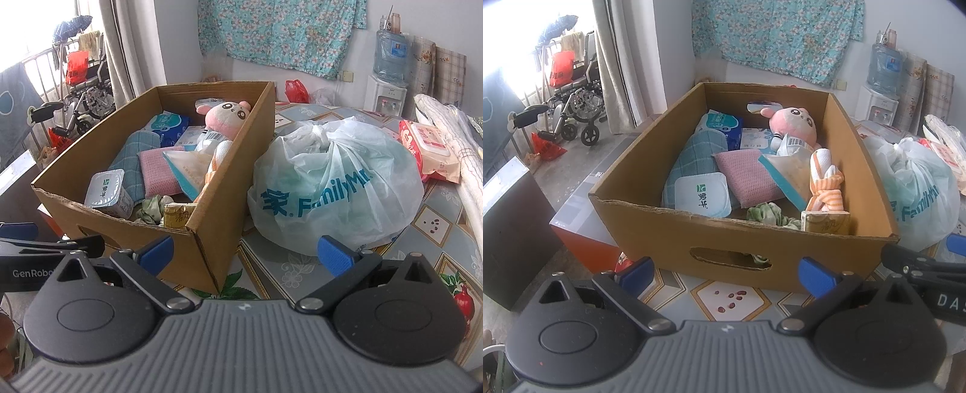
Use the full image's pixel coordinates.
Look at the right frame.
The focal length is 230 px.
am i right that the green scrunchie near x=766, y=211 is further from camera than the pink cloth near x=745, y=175 no
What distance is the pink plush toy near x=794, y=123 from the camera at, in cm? Roughly 39.2 centimetres.
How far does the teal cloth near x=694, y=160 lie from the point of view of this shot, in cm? Estimated at 34.5 centimetres.
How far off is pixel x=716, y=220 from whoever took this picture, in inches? 7.0 inches from the camera.
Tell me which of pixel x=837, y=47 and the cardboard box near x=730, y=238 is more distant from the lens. I'd go with pixel x=837, y=47.
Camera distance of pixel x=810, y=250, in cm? Approximately 17.8 centimetres.
